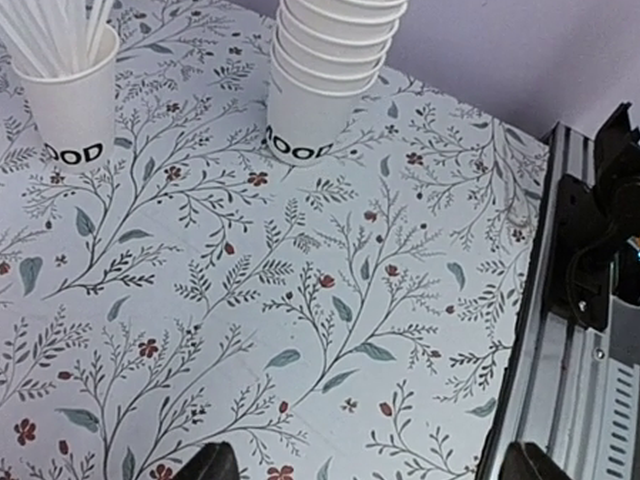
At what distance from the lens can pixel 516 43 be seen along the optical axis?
0.54 m

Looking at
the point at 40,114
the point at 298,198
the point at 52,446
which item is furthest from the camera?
the point at 298,198

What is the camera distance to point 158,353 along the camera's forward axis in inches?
12.40

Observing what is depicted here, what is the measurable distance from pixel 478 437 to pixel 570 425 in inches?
3.34

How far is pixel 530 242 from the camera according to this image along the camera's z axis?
0.44 m

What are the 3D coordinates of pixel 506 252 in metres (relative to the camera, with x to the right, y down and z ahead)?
(0.173, 0.013, 0.427)

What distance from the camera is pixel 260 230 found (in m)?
0.39

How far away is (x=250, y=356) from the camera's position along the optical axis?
326 mm

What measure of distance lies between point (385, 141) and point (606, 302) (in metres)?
0.28

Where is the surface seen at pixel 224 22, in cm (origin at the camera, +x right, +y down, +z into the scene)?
(-12.8, -27.9, 57.8)

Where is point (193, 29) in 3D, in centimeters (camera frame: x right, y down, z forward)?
(-16.3, -26.0, 55.4)

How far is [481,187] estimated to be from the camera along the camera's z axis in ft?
1.56

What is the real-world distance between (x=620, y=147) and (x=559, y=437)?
23.9cm

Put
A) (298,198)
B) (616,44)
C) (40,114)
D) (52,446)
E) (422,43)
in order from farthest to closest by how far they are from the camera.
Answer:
(422,43), (616,44), (298,198), (40,114), (52,446)

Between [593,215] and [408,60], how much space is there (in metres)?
0.35

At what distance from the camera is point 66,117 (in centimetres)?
33.2

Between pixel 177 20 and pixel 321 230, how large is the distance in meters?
0.36

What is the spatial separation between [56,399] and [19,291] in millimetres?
91

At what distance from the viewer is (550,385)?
13.71 inches

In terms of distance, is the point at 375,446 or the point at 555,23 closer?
the point at 375,446

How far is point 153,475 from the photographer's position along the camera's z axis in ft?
0.87

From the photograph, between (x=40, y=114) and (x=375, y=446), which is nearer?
(x=375, y=446)
